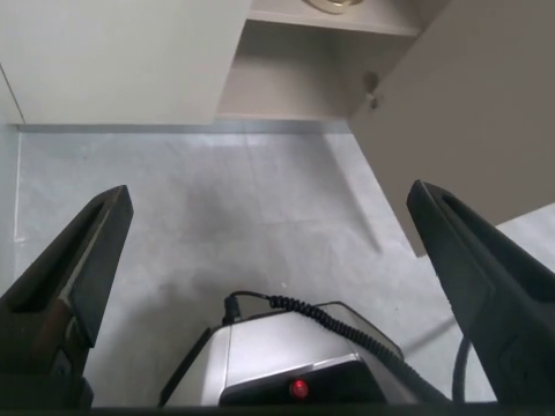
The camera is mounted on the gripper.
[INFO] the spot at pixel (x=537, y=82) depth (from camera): 62.6 cm
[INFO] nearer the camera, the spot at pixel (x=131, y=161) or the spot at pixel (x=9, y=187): the spot at pixel (x=9, y=187)
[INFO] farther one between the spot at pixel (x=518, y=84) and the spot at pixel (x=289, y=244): the spot at pixel (x=289, y=244)
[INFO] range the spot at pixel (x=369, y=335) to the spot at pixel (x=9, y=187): 75.2 cm
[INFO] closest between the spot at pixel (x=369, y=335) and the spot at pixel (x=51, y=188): the spot at pixel (x=369, y=335)
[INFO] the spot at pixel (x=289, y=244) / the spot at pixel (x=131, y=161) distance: 44.3 cm
